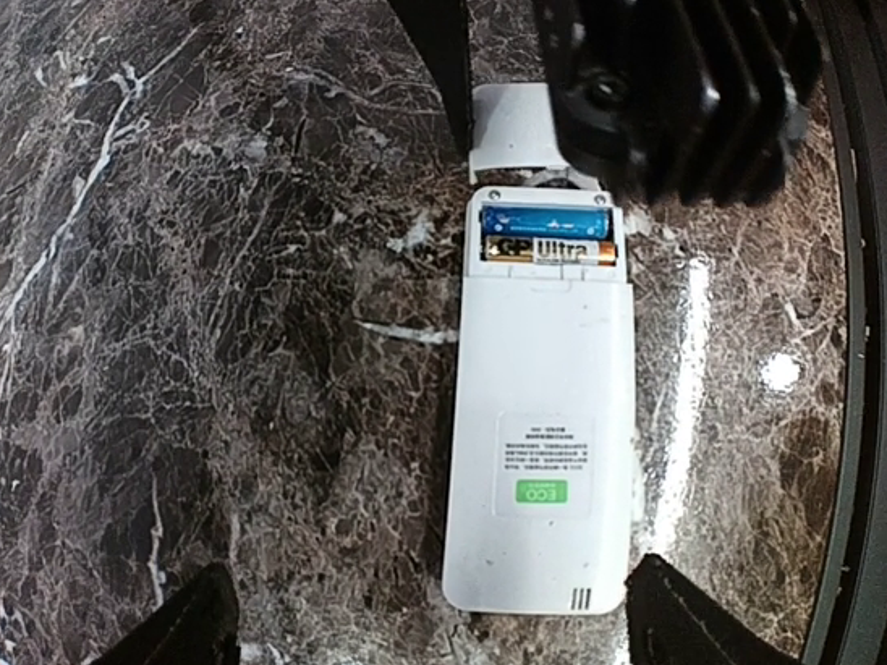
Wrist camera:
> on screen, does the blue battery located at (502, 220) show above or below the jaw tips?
above
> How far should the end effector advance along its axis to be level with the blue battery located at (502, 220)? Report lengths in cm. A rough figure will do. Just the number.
11
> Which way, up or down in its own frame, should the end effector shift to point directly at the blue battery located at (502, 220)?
up
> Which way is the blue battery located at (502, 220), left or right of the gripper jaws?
right
